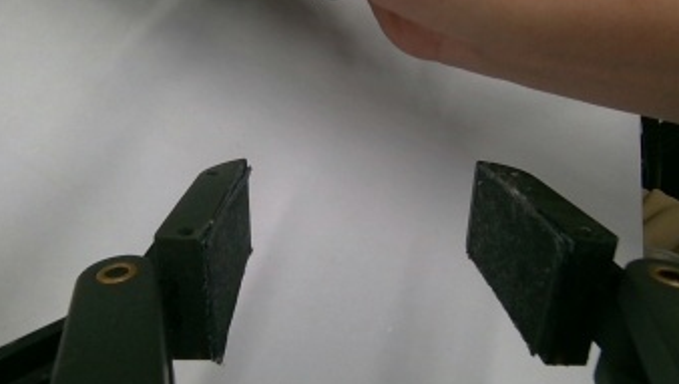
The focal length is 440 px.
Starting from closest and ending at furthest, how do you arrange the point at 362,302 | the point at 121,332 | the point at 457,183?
1. the point at 121,332
2. the point at 362,302
3. the point at 457,183

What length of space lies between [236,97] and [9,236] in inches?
4.18

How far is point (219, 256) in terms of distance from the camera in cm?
7.9

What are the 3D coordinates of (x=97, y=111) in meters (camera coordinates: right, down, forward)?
(-0.101, -0.034, 0.176)

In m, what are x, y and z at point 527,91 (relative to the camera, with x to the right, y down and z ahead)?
(0.118, -0.063, 0.280)

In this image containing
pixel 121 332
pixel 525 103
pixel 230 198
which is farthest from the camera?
pixel 525 103

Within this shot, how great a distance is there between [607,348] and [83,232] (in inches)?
6.35

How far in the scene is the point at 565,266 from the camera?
7.3 centimetres

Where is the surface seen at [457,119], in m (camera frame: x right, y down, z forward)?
(0.066, -0.041, 0.248)

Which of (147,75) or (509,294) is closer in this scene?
(509,294)

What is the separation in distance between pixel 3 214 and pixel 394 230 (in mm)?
155

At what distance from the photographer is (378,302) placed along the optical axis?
186 millimetres

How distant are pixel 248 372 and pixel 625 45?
0.591 ft

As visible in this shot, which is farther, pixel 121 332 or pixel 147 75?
pixel 147 75

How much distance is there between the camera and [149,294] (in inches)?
2.49

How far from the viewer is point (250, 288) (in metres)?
0.17

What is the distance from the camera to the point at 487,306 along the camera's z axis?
204 millimetres

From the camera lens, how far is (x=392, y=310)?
18.7 cm

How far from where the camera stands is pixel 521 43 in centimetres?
16.9

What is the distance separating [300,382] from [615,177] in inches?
9.07

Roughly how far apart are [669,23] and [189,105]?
18.6 centimetres

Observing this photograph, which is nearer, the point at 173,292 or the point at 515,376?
the point at 173,292

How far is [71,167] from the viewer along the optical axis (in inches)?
6.43
